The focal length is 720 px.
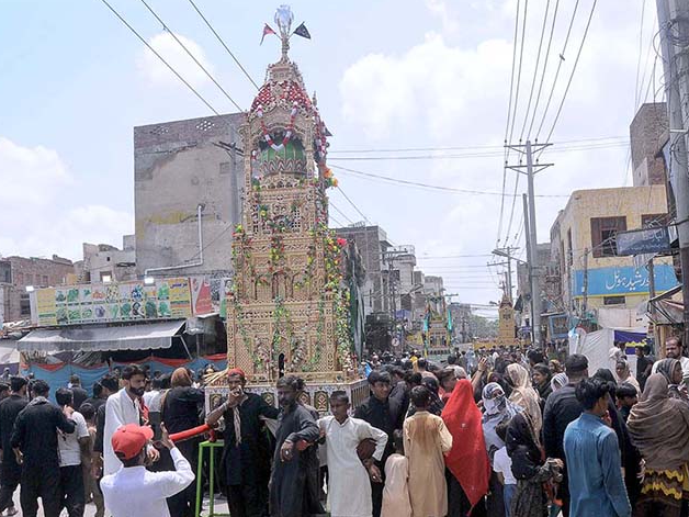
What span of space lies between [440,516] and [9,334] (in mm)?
25570

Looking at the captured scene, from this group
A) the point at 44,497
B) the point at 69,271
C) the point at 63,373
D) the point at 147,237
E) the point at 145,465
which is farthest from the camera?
the point at 69,271

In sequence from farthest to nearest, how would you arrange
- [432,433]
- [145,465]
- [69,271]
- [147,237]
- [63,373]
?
[69,271]
[147,237]
[63,373]
[432,433]
[145,465]

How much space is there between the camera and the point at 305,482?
712cm

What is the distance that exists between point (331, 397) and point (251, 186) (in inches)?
234

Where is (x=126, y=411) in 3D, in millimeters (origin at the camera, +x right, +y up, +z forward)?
(-2247, -1573, 7350)

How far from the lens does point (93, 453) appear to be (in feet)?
30.1

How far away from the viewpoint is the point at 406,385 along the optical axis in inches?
315

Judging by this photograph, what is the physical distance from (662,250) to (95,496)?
34.1ft

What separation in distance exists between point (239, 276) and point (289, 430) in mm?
5041

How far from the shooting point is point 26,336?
2546 centimetres

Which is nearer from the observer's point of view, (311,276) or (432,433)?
(432,433)

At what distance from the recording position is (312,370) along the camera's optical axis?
440 inches

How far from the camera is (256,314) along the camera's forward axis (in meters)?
11.5

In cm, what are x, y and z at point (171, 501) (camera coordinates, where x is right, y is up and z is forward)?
(-206, -289, 849)

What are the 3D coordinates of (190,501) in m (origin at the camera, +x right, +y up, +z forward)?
(-1.98, -3.11, 9.16)

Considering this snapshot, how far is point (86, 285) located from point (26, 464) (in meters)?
17.9

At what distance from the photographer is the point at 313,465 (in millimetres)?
7194

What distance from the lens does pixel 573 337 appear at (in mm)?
25140

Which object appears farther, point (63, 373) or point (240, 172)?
point (240, 172)

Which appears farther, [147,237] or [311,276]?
[147,237]

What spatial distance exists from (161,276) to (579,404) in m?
30.4

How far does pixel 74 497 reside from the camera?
8.71 metres
